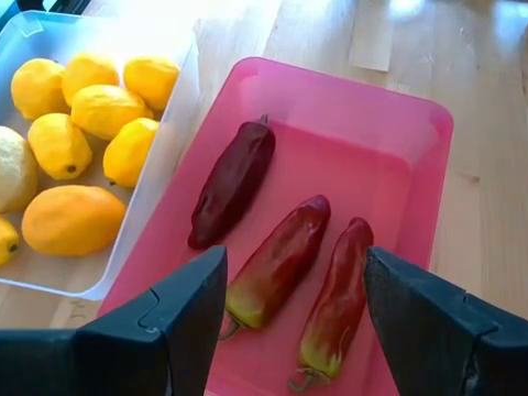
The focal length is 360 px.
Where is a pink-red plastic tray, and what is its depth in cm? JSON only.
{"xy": [364, 135], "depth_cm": 33.0}
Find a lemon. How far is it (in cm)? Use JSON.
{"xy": [36, 80], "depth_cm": 33.6}
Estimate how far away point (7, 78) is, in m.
0.358
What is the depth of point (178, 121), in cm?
32.4
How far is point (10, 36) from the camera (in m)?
0.359
